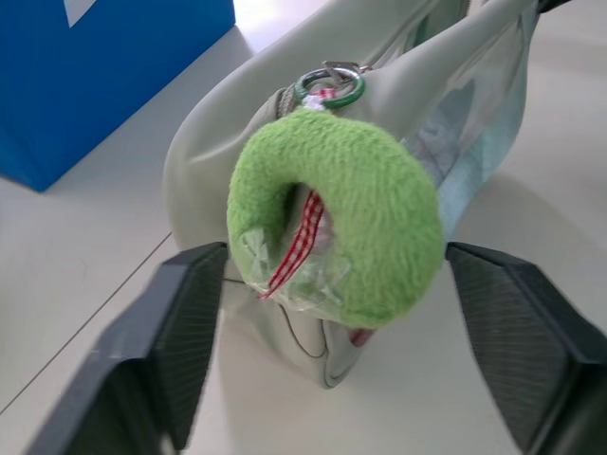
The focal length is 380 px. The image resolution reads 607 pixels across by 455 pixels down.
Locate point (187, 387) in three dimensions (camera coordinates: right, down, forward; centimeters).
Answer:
(-2.2, 3.1, 7.1)

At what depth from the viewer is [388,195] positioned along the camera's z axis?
82 mm

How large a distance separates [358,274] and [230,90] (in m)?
0.085

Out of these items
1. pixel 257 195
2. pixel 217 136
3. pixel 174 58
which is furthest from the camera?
pixel 174 58

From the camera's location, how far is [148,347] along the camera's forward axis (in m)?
0.060

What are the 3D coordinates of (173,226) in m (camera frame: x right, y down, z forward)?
(-0.048, -0.001, 0.139)

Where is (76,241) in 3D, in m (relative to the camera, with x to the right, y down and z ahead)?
(-0.170, 0.010, 0.280)

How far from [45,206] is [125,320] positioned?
0.976 ft

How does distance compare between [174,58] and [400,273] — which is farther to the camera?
[174,58]

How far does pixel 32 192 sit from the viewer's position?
311 millimetres

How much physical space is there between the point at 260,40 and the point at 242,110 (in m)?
0.365

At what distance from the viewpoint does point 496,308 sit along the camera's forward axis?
79 millimetres

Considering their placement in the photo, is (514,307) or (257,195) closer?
(514,307)

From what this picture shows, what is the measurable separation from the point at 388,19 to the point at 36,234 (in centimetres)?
28.8

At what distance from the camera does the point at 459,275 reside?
9.5 centimetres

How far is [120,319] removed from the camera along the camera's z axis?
66 millimetres

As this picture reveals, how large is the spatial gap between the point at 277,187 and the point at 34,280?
245 mm

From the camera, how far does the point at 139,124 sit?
360mm

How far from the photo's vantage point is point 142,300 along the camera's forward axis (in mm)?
69

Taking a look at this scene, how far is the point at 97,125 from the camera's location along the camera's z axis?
1.089 feet

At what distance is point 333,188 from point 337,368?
0.132 metres

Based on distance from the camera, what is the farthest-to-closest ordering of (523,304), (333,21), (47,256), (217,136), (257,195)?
(47,256) → (333,21) → (217,136) → (257,195) → (523,304)

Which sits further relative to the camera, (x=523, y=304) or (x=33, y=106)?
(x=33, y=106)
